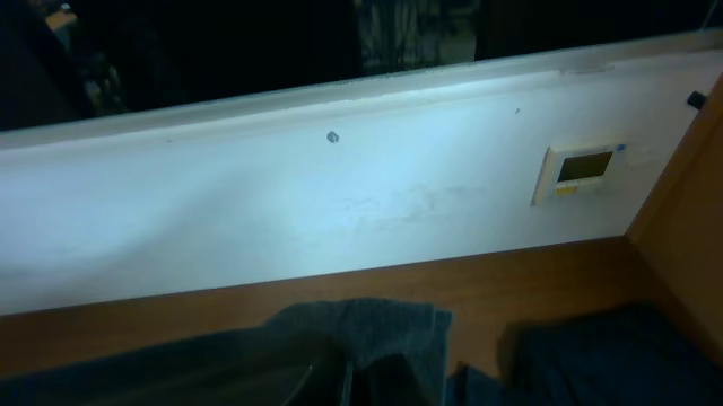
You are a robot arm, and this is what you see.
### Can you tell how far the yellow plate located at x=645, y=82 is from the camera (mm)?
not in view

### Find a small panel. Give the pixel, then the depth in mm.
x=582, y=169, 616 millimetres

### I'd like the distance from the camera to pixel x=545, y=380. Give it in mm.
about 556 millimetres

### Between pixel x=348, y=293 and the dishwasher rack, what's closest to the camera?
not in the image

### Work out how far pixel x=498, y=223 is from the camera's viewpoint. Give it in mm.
about 716 millimetres

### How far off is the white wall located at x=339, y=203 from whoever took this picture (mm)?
about 646 millimetres

